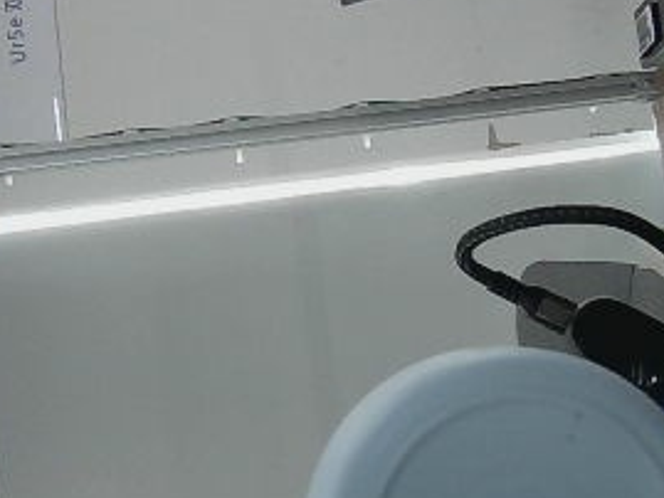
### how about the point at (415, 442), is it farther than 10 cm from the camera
Yes.

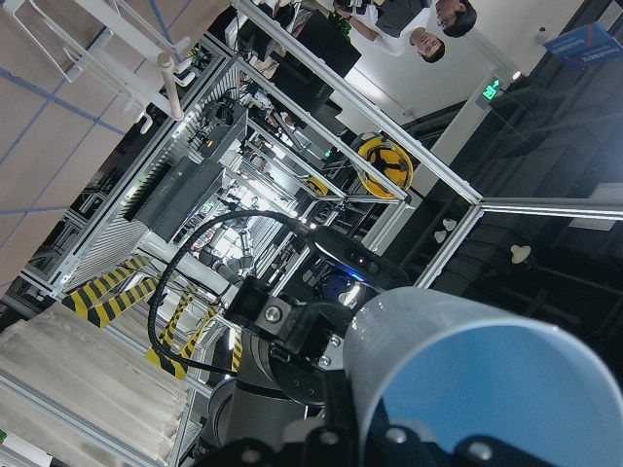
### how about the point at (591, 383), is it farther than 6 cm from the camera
Yes.

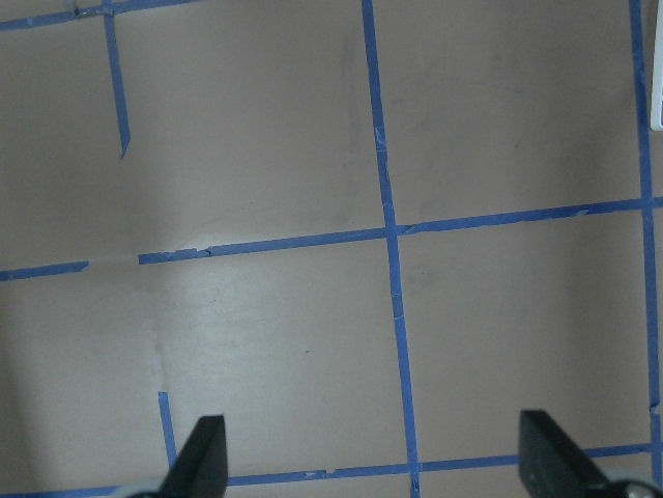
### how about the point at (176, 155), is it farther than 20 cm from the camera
Yes.

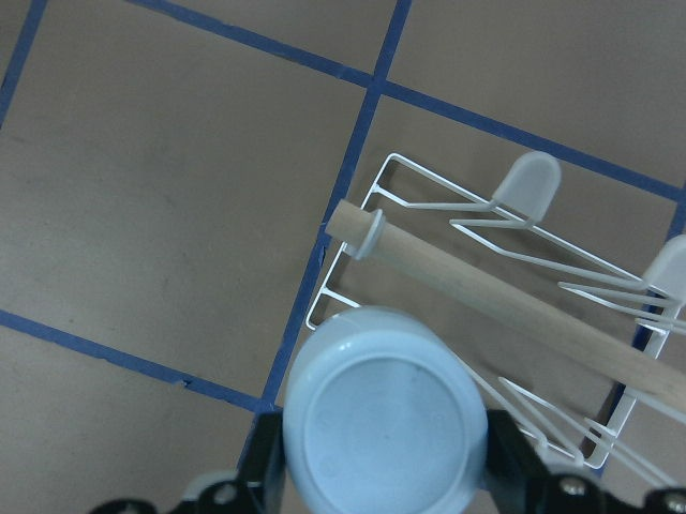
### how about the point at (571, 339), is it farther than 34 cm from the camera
No.

